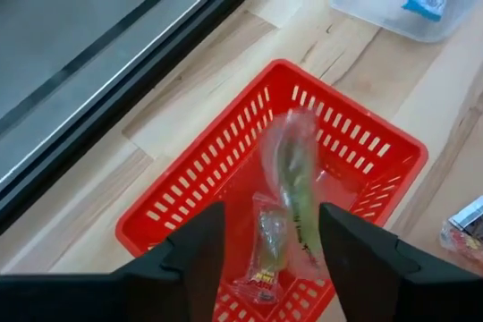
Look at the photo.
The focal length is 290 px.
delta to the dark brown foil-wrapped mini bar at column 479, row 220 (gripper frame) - Right 15 cm, then down 5 cm, then forward 8 cm.
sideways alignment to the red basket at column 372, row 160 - Right 7 cm.
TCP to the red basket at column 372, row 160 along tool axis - 9 cm.
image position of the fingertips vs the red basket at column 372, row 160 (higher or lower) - Lower.
